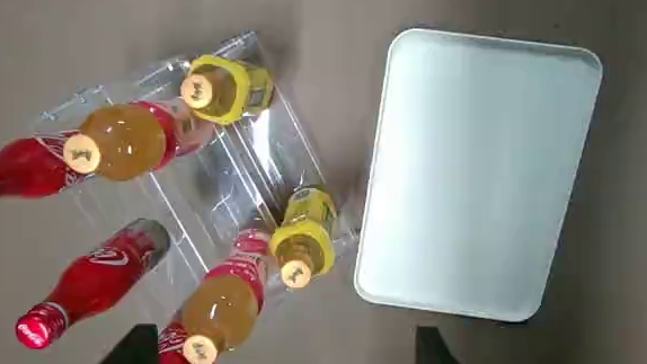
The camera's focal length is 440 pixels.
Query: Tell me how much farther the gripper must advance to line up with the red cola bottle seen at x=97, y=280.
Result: Estimated 20.0 cm.
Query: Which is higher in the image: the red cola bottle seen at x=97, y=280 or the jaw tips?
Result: The red cola bottle seen at x=97, y=280 is higher in the image.
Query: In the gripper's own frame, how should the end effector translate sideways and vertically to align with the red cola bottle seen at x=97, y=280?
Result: The gripper should go 17.6 cm to the left and 5.1 cm down.
